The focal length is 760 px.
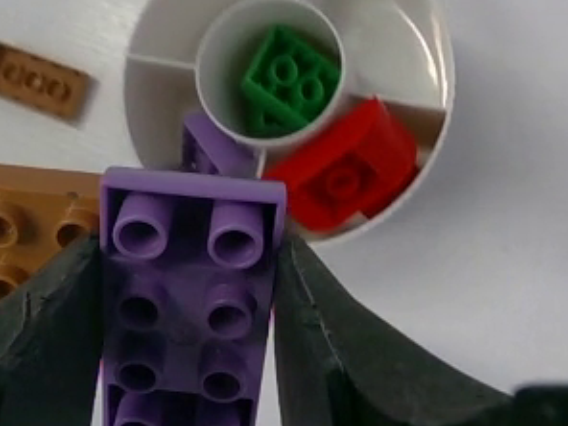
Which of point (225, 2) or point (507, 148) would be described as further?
point (507, 148)

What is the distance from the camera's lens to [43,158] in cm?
44.8

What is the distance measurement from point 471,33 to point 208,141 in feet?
0.534

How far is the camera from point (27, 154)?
1.477 ft

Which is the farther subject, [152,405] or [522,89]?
[522,89]

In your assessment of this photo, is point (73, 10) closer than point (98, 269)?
No

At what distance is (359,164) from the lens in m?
0.311

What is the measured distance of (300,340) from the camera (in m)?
0.100

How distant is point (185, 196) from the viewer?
5.04 inches

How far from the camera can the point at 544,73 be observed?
0.402 metres

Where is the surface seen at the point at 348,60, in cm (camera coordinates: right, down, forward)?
(2.6, -6.2, 30.5)

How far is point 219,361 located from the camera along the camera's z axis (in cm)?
14.4

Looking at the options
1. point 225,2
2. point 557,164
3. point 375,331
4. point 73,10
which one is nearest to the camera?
point 375,331

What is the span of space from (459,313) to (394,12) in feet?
0.524

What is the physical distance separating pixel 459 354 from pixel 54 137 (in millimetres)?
262

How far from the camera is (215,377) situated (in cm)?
15.0

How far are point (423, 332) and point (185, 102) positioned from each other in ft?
0.568

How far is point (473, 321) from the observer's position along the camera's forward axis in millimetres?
404

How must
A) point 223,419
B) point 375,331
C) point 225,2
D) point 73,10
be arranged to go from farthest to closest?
point 73,10, point 225,2, point 223,419, point 375,331

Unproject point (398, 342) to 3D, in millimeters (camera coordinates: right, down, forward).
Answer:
(14, 16, 95)

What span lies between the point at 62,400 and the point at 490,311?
0.326 metres

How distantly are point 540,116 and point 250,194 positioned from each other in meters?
0.313

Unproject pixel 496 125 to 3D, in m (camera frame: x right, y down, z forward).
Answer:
(0.111, -0.046, 0.405)
